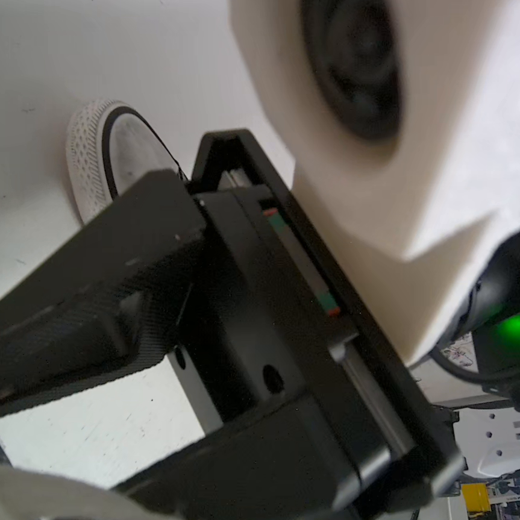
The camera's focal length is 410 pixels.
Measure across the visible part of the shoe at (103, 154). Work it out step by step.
Actual size ≈ 5.6 cm
Opposite edges: (69, 172), (154, 130)
Size in pixels = sqrt((154 - 69)^2 + (172 - 130)^2) = 95 px
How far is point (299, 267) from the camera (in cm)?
9.2
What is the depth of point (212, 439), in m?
0.081
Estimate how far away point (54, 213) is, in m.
0.219
